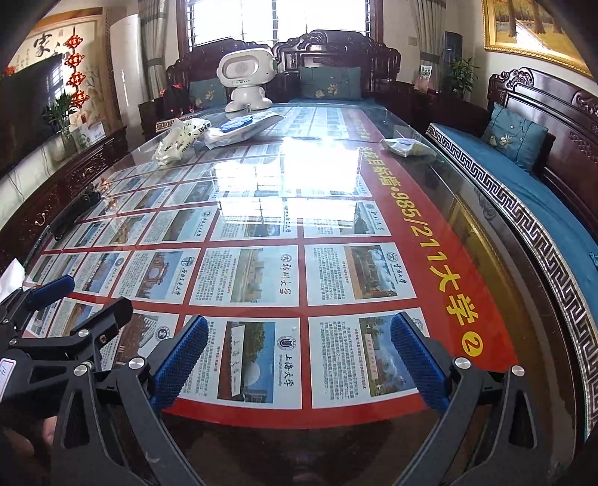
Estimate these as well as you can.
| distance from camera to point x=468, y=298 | 6.8 inches |
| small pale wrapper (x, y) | x=407, y=147 |
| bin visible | 0 |
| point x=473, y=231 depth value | 9.6 inches |
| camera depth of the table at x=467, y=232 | 9.6 inches |
